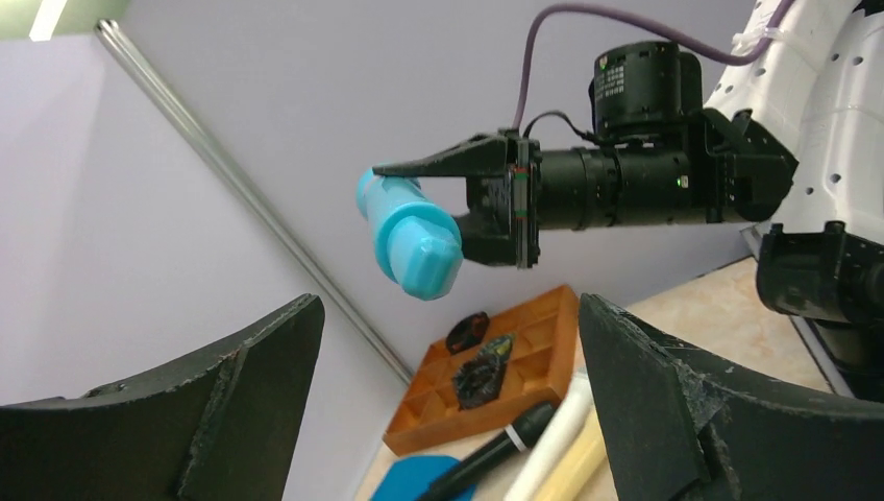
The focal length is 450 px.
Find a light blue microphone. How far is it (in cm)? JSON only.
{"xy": [415, 234], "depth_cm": 14.3}
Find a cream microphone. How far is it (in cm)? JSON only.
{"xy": [569, 418], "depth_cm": 55.9}
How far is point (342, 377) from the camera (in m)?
0.917
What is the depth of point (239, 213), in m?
0.920
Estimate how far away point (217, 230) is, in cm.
86.7
